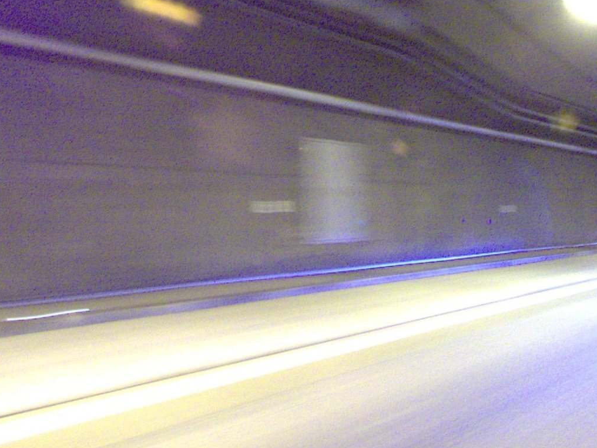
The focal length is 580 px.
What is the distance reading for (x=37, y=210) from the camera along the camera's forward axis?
757 cm

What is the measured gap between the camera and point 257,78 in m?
10.2

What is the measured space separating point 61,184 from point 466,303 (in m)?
6.22

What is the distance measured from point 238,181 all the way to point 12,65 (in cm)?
427

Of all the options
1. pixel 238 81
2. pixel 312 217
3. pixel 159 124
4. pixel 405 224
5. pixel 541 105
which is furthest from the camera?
pixel 541 105

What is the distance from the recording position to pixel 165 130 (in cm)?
915

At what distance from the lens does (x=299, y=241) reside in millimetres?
11532

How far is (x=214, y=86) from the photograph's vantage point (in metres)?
9.97

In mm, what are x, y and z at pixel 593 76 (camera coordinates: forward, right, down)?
(16453, 7763, -3808)

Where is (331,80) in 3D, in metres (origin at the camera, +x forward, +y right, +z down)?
(12.34, 0.67, -2.90)

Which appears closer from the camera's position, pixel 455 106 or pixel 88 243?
pixel 88 243

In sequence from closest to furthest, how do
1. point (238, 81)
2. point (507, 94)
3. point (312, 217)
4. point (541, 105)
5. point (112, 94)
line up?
point (112, 94) → point (238, 81) → point (312, 217) → point (507, 94) → point (541, 105)

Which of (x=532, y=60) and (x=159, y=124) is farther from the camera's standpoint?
(x=532, y=60)

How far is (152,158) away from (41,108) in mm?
1912

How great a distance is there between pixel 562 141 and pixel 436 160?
739cm

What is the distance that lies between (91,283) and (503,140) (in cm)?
1394

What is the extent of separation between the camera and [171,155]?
924 centimetres

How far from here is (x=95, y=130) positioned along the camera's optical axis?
8.24 metres

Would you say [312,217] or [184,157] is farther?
[312,217]

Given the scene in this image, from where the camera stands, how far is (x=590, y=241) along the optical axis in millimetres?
23306

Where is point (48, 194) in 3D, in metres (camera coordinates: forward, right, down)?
(7.67, -3.44, -0.39)

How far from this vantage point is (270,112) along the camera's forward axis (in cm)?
1095

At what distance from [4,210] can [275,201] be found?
16.7ft
